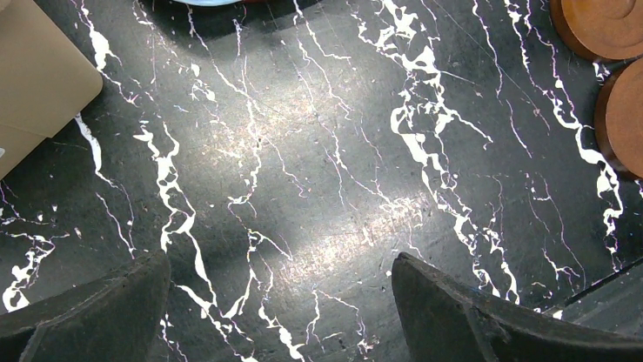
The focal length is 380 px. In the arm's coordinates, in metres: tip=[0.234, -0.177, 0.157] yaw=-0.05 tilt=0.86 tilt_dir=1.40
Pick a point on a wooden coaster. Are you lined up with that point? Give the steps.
Wooden coaster: at (629, 100)
Going straight down, the gripper lands at: (254, 231)
Gap right in the image ≈ 0.320 m
Gap up in the image ≈ 0.111 m
Image right, in the arm's axes = (cos(yaw), sin(yaw)) = (cos(-0.05), sin(-0.05)) = (0.999, -0.050)
Image up, in the arm's axes = (-sin(yaw), cos(yaw)) = (0.050, 0.999)
Move = gap right × image right + gap up × image up = 0.320 × (0.999, -0.050) + 0.111 × (0.050, 0.999) = (0.325, 0.095) m
Goal = tip + move = (0.234, -0.177) + (0.325, 0.095) = (0.559, -0.082) m
Length of the move = √(0.325² + 0.095²) = 0.339 m
Lined up (within 0.02 m)? 0.339 ≥ 0.02, so no
